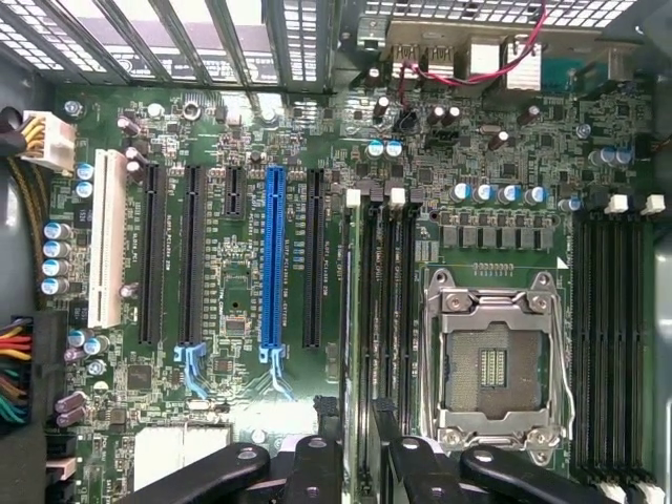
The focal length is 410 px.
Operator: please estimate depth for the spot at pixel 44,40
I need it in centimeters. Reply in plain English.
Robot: From where the picture was taken, the spot at pixel 44,40 is about 17.4 centimeters away.
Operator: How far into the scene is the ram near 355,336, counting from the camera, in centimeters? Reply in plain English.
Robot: Measured from the camera, the ram near 355,336 is 21.3 centimeters away.
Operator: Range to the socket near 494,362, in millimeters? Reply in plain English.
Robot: The depth of the socket near 494,362 is 217 millimeters.
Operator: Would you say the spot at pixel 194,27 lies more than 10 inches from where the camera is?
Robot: No.
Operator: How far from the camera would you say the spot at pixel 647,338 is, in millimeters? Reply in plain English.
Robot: The spot at pixel 647,338 lies at roughly 223 millimeters from the camera.
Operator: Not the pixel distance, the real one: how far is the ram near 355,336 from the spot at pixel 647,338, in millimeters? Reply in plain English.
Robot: The Euclidean distance from the ram near 355,336 to the spot at pixel 647,338 measures 160 millimeters.
